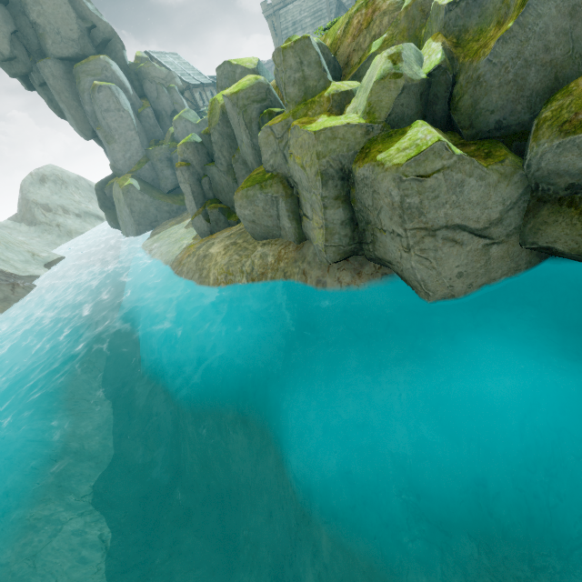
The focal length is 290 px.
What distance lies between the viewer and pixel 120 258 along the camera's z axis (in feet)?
126

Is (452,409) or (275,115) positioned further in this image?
(275,115)

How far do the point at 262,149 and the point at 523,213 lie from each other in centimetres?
936

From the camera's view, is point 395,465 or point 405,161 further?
point 395,465

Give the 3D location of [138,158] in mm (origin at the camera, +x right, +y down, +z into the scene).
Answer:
(-17159, -14905, 32781)

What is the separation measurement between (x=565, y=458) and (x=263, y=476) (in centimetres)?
1031

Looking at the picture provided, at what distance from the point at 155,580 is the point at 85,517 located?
4.67 m

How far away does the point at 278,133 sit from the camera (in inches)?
435

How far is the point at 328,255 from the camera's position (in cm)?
987

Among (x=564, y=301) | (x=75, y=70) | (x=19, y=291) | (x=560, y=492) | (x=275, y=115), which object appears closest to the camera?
(x=560, y=492)

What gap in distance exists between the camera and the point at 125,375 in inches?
894

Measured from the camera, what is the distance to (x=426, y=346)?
8.41m

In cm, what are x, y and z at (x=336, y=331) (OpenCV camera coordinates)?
(158, 142, 1023)

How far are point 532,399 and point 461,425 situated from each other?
5.33 feet

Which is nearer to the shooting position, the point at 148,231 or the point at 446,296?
the point at 446,296

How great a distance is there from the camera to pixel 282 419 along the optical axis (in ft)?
34.7

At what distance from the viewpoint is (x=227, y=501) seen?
14.2m

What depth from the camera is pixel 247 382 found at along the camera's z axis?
12875mm

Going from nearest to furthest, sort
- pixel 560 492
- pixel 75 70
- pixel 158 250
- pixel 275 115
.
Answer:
pixel 560 492 → pixel 275 115 → pixel 158 250 → pixel 75 70

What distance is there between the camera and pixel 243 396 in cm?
1291

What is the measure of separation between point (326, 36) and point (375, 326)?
13.9 meters

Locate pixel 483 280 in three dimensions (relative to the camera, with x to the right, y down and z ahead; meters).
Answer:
(5.28, -0.29, 7.99)

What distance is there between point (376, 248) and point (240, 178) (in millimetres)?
10582
